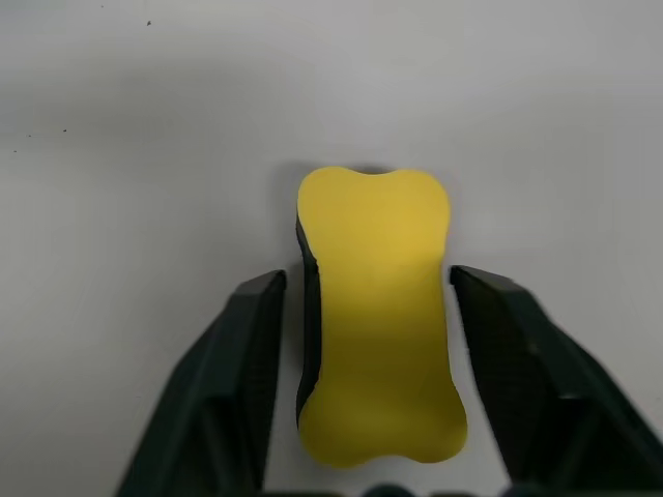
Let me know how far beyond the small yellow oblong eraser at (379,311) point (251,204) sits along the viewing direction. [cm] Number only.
2.2
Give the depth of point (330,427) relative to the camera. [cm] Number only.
8.7
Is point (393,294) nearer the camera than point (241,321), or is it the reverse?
point (241,321)
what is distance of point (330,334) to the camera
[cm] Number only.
9.0
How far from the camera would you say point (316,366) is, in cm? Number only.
9.1
